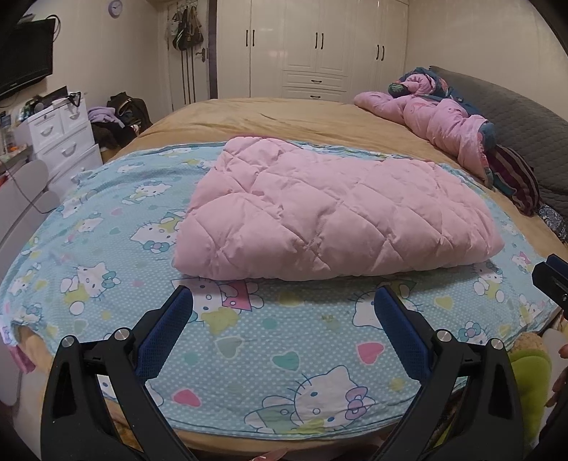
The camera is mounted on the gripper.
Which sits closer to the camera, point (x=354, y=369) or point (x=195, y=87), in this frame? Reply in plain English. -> Of point (x=354, y=369) and point (x=195, y=87), the camera is closer to point (x=354, y=369).
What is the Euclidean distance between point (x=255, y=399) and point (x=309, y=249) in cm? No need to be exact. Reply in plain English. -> The vector from point (x=255, y=399) to point (x=309, y=249) has a length of 18 centimetres.
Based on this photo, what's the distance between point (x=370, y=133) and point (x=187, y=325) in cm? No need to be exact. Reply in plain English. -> Going straight from point (x=370, y=133) to point (x=187, y=325) covers 105 centimetres.
